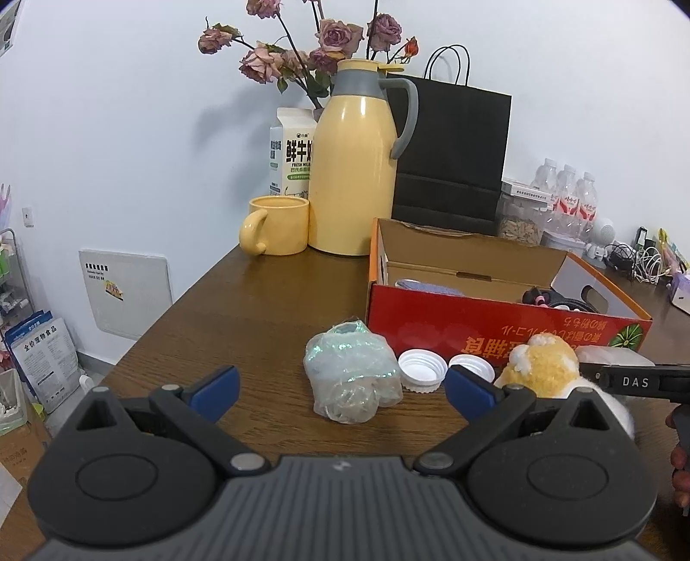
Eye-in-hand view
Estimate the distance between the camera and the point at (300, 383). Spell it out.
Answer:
Twenty-four centimetres
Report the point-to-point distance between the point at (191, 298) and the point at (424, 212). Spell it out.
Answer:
Forty-five centimetres
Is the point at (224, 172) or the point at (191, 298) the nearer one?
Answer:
The point at (191, 298)
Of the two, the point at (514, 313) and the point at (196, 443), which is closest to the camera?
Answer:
The point at (196, 443)
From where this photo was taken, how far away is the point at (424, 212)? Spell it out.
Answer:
Sixty-one centimetres
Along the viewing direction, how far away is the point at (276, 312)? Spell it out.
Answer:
Thirty-four centimetres
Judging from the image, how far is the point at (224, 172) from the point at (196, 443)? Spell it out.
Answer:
Seventy-seven centimetres
